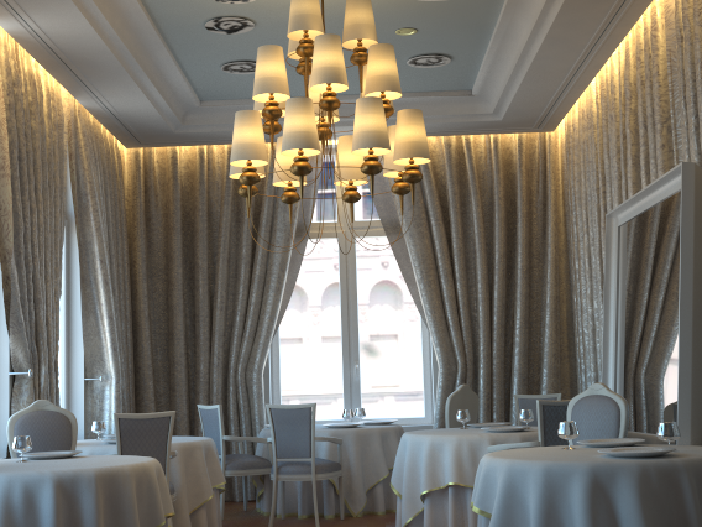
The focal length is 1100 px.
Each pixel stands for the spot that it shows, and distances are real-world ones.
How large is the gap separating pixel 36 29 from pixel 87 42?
0.49 meters

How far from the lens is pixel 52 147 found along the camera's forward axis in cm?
970

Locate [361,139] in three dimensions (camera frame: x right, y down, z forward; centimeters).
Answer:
(7, -80, 706)

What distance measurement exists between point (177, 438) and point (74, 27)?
144 inches

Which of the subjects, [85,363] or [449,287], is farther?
[449,287]

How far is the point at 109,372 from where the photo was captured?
11.4 m

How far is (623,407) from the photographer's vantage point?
294 inches

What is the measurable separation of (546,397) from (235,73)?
445 centimetres

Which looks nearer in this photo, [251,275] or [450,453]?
[450,453]

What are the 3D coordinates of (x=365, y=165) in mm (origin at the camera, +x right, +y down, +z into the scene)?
(91, -637, 7096)

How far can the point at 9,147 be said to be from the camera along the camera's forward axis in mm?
8696

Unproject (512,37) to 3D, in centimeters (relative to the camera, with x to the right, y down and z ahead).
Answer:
(142, -199, 969)

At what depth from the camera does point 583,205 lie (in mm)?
11527

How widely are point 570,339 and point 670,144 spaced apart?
4462 millimetres

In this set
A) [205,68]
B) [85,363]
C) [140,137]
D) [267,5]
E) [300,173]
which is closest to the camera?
[300,173]

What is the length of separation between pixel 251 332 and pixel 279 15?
172 inches

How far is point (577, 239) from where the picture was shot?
1181 cm

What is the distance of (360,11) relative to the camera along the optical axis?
7.71 m

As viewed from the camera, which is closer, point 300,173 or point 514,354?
point 300,173

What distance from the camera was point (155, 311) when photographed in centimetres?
1268

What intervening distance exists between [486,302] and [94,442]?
15.9ft

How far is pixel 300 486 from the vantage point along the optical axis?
1064cm

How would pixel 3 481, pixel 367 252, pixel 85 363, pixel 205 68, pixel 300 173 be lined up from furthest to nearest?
pixel 367 252 > pixel 85 363 > pixel 205 68 > pixel 300 173 > pixel 3 481
